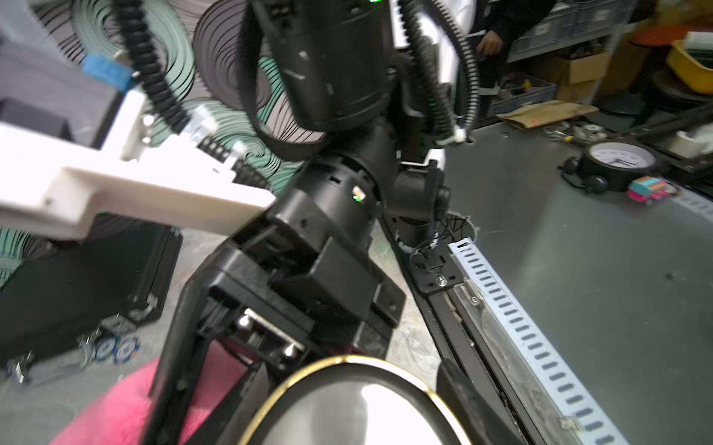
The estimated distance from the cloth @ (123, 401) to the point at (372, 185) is 13.1 cm.
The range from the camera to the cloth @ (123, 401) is 8.3 cm.
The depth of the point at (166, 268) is 47.4 cm.
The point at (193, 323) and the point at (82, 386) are 49.8 cm apart.
